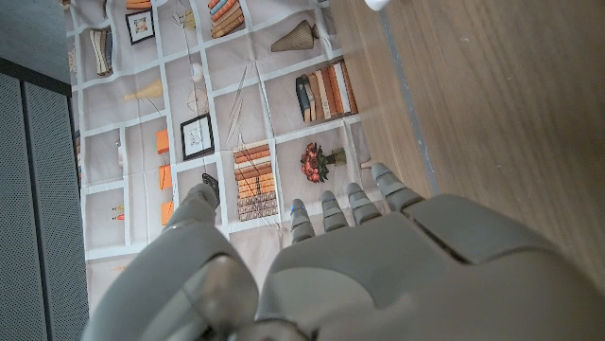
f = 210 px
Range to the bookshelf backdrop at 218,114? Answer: About 60.2 centimeters.
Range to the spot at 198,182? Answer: About 58.7 centimeters.
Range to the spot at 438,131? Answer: About 20.4 centimeters.
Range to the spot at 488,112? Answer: About 14.1 centimeters.
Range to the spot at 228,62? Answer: About 61.7 centimeters.
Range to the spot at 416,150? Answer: About 25.9 centimeters.
